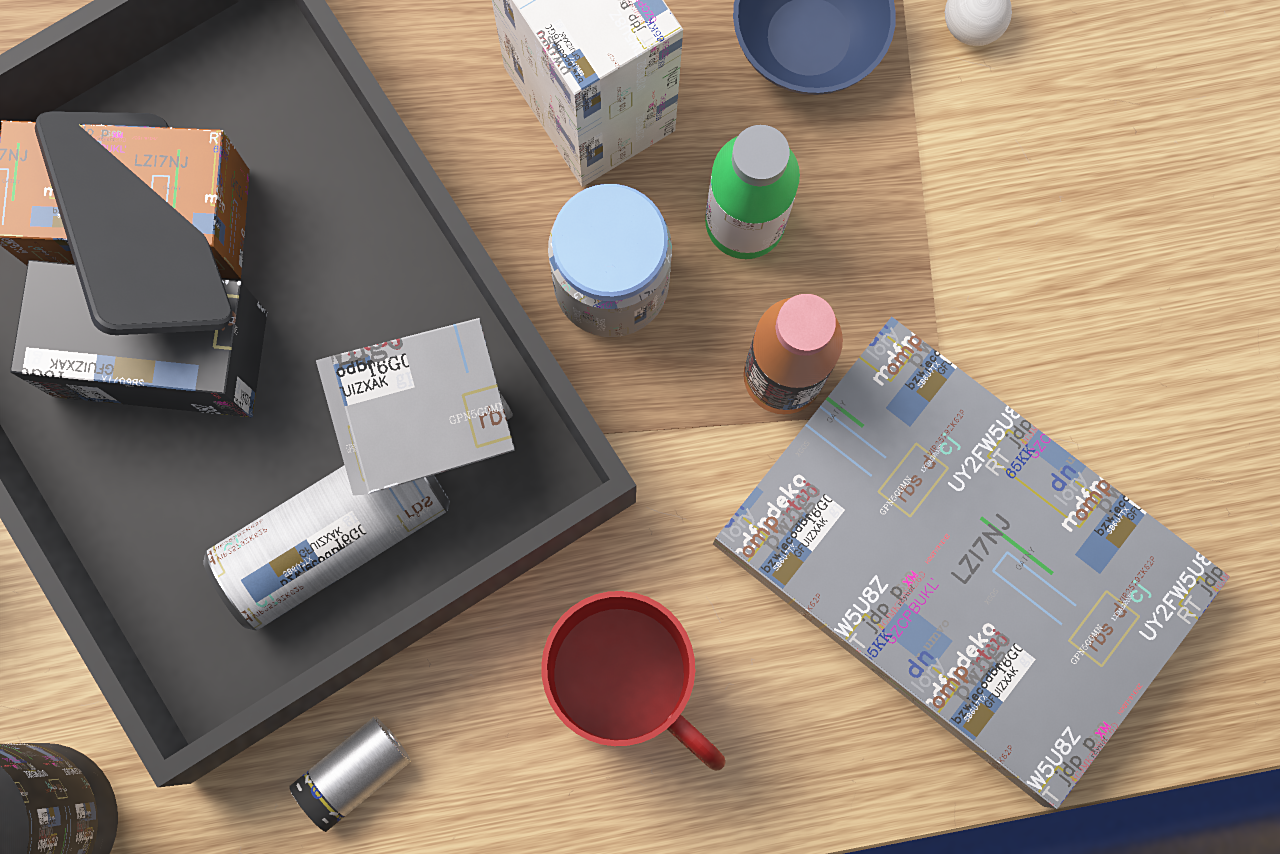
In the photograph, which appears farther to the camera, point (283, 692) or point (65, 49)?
point (65, 49)

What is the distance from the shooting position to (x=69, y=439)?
1.058 meters

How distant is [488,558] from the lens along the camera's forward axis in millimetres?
976

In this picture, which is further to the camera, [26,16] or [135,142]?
[26,16]

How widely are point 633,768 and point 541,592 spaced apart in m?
0.114

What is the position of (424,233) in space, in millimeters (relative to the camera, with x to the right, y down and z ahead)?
(-129, -116, 1080)

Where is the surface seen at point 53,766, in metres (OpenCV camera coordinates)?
(-0.310, 0.179, 0.955)

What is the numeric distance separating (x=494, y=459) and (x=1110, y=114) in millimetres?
429

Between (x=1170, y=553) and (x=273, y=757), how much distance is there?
522 mm

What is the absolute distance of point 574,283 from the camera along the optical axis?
3.213 feet

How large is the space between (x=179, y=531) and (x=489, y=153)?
290 mm

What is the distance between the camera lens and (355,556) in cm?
100.8

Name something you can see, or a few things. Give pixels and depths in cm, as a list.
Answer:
- book [971, 563]: 101.8 cm
- battery [349, 774]: 100.0 cm

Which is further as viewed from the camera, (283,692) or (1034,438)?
(1034,438)

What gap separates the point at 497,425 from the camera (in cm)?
99.8

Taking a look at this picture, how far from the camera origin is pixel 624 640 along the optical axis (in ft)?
3.417

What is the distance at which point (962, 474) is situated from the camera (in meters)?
1.026

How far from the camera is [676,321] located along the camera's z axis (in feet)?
3.527
